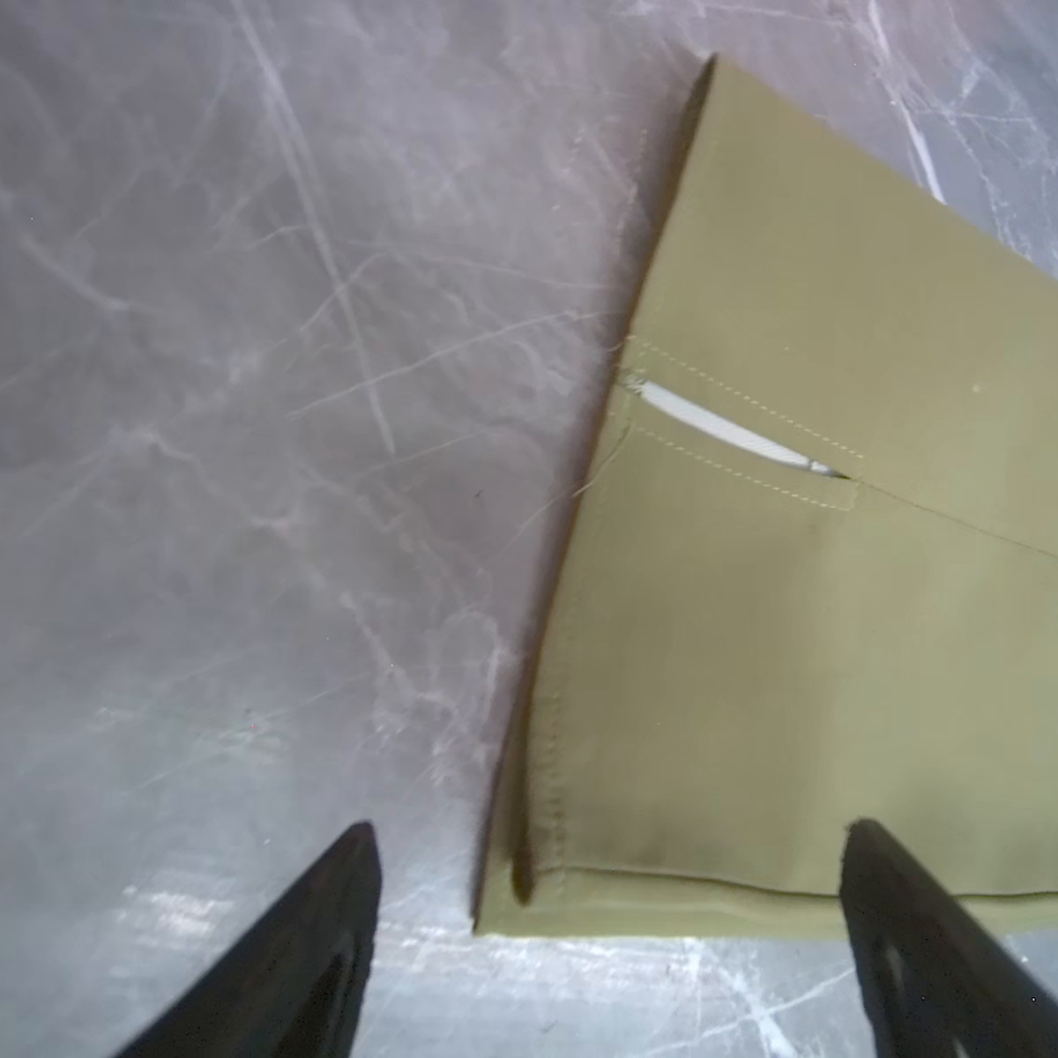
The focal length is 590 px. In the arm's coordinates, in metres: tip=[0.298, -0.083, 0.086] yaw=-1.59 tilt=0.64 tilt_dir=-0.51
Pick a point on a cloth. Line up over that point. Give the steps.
Cloth: pixel (1057, 641)
Going straight down, the gripper lands at: (521, 742)
Error right in the picture ≈ 0.199 m
Error up in the picture ≈ 0.020 m
Picture right, in the arm's axes = (cos(yaw), sin(yaw)) = (cos(-1.59), sin(-1.59)) = (-0.019, -1.000)
Picture up, in the arm's axes = (-sin(yaw), cos(yaw)) = (1.000, -0.019)
Move = error right · picture right + error up · picture up = 0.199 · (-0.019, -1.000) + 0.020 · (1.000, -0.019) = (0.016, -0.199) m
Target = tip + move = (0.298, -0.083) + (0.016, -0.199) = (0.314, -0.282) m
Distance to move = √(0.016² + (-0.199)²) = 0.200 m
Lined up before the move (within 0.02 m)? 0.200 ≥ 0.02, so no
